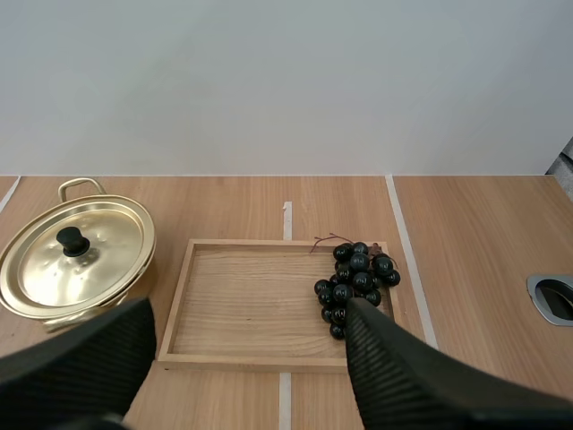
[request] Estimate the distance from the camera to the spot at x=430, y=396.
[reply] Maybe 6.1 cm.
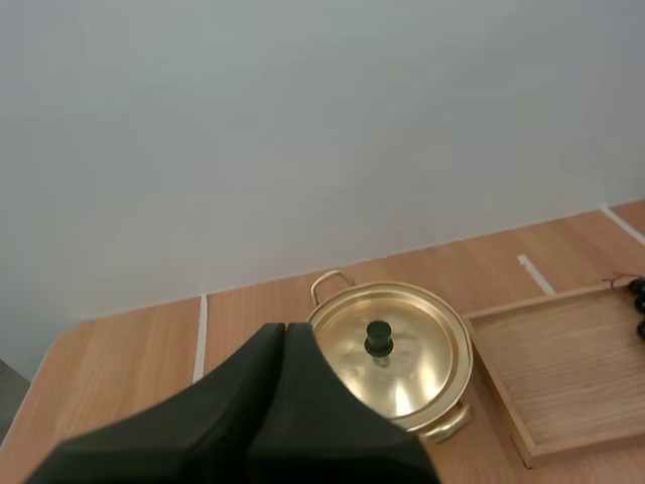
[request] Estimate the distance from the camera to the spot at x=427, y=124.
[reply] Maybe 46.5 cm.
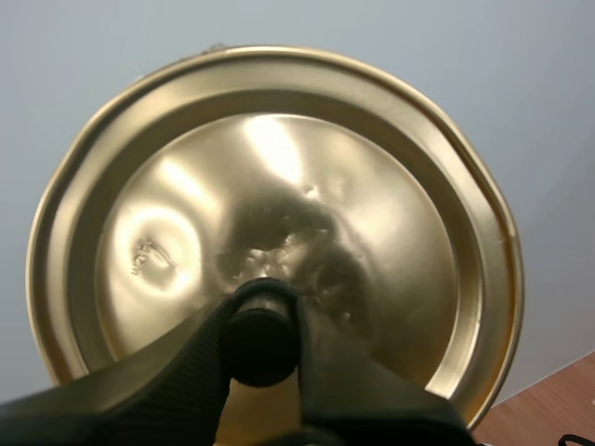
[request] Estimate the distance from the camera to the spot at x=495, y=169.
[reply] Maybe 40.1 cm.
